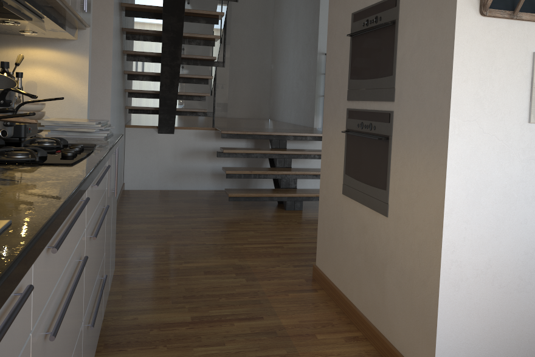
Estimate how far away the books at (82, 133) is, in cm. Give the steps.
Edge pixels: (46, 133), (111, 133)
True size ≈ 31.5 cm
Size in pixels = 111 − 46 = 65 px
Focal length ≈ 540 px
Depth = focal length × true size / size in pixels = 540 × 31.5 / 65 = 261.7 cm
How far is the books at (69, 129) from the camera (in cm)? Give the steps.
Edge pixels: (38, 128), (110, 130)
True size ≈ 35.0 cm
Size in pixels = √((110 − 38)² + (130 − 128)²) = 72 px
Depth = focal length × true size / size in pixels = 540 × 35.0 / 72 = 262.5 cm
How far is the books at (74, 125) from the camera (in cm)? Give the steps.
Edge pixels: (40, 126), (107, 124)
True size ≈ 32.6 cm
Size in pixels = √((107 − 40)² + (126 − 124)²) = 67 px
Depth = focal length × true size / size in pixels = 540 × 32.6 / 67 = 262.7 cm
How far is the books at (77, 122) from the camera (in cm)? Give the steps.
Edge pixels: (38, 121), (108, 122)
True size ≈ 34.2 cm
Size in pixels = √((108 − 38)² + (122 − 121)²) = 70 px
Depth = focal length × true size / size in pixels = 540 × 34.2 / 70 = 263.8 cm
